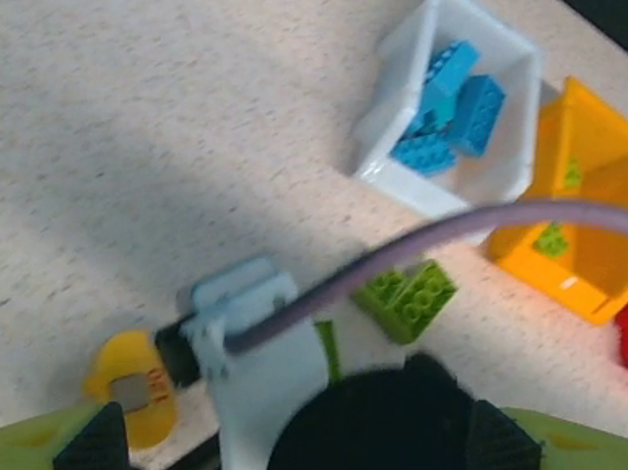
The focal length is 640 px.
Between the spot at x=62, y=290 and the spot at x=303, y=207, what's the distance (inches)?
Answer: 7.1 in
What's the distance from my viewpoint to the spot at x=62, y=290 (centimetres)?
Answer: 36.7 cm
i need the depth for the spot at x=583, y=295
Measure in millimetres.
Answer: 537 mm
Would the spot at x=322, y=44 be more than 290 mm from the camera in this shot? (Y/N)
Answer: Y
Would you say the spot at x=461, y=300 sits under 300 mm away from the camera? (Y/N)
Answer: N
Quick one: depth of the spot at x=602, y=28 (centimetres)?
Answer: 75.3 cm
